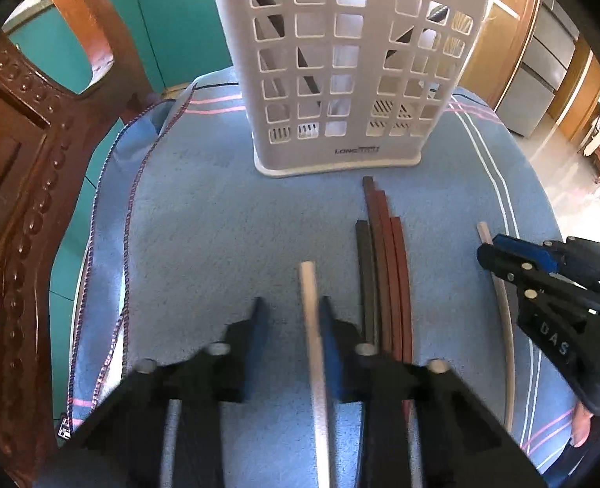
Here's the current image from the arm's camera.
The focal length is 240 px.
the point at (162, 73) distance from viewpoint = 83.5cm
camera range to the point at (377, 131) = 14.4cm
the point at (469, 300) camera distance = 12.7cm
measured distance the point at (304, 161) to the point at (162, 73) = 125.6cm
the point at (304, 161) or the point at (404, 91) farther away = the point at (304, 161)
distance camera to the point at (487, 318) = 12.0cm
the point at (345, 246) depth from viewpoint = 14.5cm
